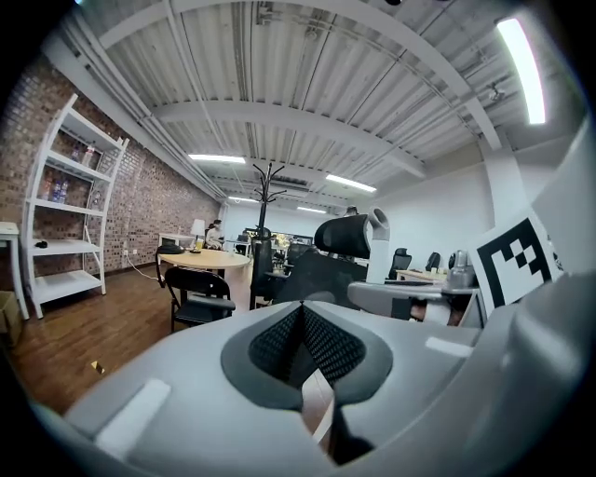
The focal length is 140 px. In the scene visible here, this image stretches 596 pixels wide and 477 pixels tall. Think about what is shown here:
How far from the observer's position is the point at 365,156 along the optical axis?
2.632 metres

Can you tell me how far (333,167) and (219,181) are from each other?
3876 millimetres

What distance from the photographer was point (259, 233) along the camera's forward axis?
1230mm

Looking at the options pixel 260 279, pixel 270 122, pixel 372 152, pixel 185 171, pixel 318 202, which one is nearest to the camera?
pixel 260 279

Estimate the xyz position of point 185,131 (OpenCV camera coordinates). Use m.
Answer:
(-2.378, -2.198, 2.081)

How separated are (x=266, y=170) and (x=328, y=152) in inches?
62.28

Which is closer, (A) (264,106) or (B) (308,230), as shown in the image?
(A) (264,106)

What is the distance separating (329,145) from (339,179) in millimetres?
723

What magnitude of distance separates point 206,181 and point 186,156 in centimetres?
148.9

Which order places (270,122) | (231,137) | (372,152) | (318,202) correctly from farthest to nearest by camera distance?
(318,202) → (231,137) → (372,152) → (270,122)

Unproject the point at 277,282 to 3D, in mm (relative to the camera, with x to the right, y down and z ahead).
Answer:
(-234, 528, 1506)

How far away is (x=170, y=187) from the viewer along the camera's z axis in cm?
268.5

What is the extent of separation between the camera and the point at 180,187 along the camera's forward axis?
304.6cm

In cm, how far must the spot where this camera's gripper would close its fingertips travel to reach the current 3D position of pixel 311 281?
50.2

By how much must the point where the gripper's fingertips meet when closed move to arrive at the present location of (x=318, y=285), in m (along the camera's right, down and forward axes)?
(0.075, 0.148, 0.430)

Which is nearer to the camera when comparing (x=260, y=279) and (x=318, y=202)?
(x=260, y=279)

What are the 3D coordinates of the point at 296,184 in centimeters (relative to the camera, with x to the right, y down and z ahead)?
(-4.8, -160.6, 430.9)

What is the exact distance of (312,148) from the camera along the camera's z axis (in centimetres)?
270.5

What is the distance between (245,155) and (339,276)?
3755mm

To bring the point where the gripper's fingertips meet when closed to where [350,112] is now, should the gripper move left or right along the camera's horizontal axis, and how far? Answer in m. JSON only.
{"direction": "right", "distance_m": 0.774}

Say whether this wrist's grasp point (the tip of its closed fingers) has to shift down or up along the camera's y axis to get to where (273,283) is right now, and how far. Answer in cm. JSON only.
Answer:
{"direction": "down", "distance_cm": 48.5}

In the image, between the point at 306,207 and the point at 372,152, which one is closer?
the point at 372,152

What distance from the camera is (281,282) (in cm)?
151.8

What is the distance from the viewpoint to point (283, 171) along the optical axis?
3400mm

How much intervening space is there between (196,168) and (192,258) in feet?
10.331

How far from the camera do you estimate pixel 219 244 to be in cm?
331.4

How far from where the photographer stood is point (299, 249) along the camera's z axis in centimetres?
331.1
